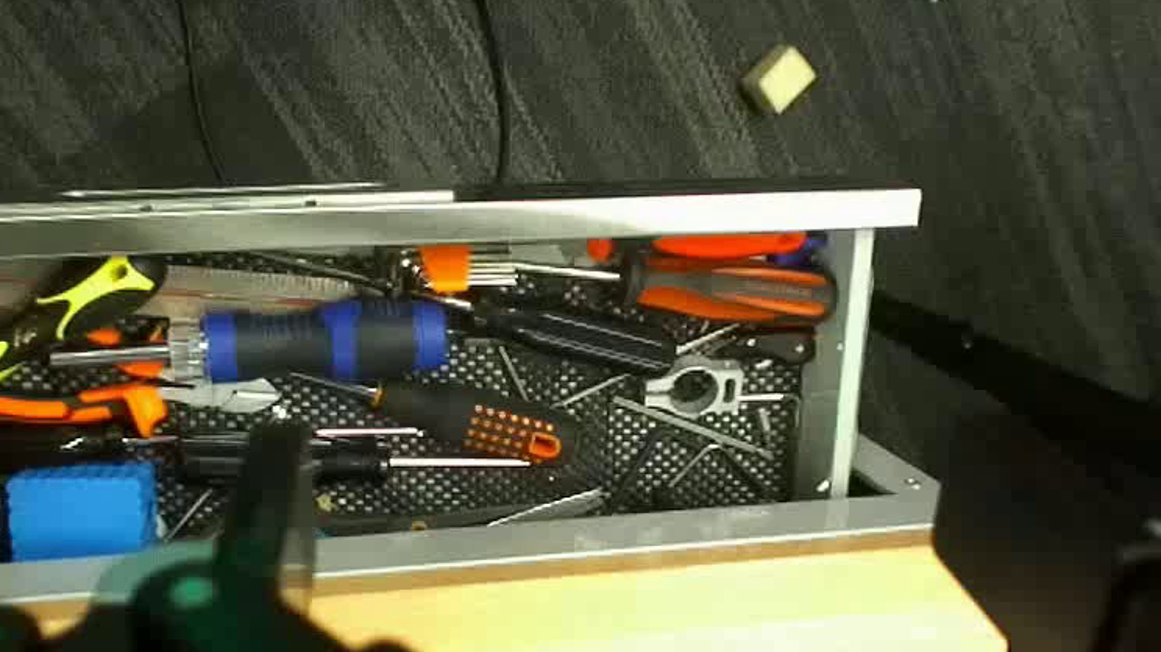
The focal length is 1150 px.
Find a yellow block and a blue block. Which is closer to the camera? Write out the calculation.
Yellow block: at (779, 80), depth ≈ 157.3 cm
Blue block: at (83, 510), depth ≈ 57.1 cm
Compare the depths: 57.1 < 157.3
Answer: blue block
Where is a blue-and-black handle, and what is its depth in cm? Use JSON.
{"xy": [328, 339], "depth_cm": 57.4}
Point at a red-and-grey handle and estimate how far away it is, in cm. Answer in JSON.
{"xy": [737, 290], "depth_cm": 60.1}
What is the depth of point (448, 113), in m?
1.450
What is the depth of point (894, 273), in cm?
174.3
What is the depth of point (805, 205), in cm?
56.6
